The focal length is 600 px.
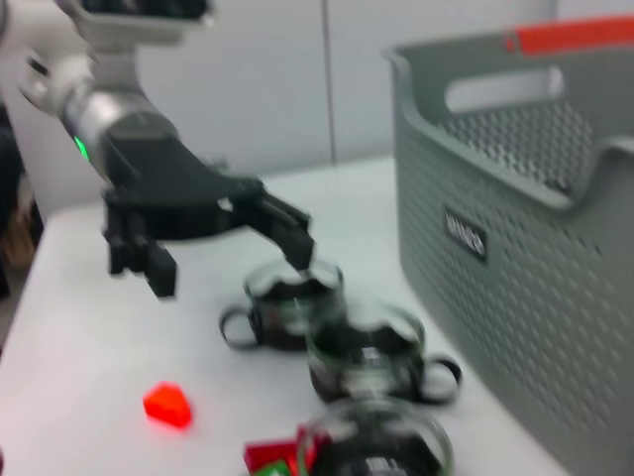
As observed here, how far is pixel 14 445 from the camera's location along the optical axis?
14.64 inches

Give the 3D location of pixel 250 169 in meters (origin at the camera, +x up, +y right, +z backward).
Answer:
(0.097, -0.098, -0.808)

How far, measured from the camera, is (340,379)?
13.78 inches

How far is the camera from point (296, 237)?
1.232 ft

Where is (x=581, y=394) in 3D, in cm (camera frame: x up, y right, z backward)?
(-7.3, 12.3, -28.7)

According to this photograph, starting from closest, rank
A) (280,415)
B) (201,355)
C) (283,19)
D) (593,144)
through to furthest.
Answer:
(280,415) → (201,355) → (593,144) → (283,19)

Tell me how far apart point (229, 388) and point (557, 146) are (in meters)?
0.372

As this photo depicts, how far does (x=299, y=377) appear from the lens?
1.336 ft

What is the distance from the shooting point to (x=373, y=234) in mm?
593

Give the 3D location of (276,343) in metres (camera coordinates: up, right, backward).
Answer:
(-0.073, -0.033, -0.430)

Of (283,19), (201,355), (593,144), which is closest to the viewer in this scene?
(201,355)

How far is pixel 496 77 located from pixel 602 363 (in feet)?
2.076

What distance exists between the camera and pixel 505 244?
1.056 ft

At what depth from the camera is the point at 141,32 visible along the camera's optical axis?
0.412 meters

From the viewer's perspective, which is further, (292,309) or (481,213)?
(292,309)

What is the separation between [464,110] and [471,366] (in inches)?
9.25

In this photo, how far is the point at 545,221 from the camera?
0.284m

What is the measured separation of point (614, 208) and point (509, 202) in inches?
2.82

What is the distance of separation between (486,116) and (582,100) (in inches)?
3.59

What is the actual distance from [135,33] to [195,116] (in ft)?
1.152

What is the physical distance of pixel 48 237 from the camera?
0.656 metres

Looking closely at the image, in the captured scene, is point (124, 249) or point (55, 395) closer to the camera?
point (124, 249)
